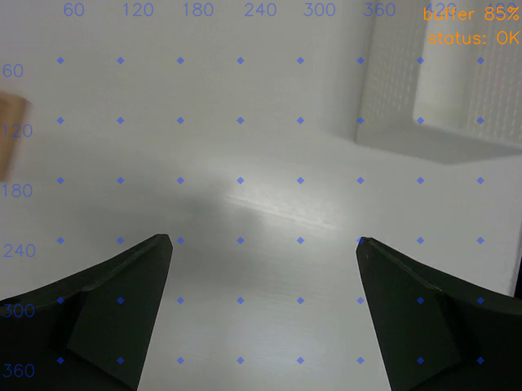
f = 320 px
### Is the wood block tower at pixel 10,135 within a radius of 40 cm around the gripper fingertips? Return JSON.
{"estimate": true}

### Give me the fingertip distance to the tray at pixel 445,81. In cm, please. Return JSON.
{"estimate_cm": 31.8}

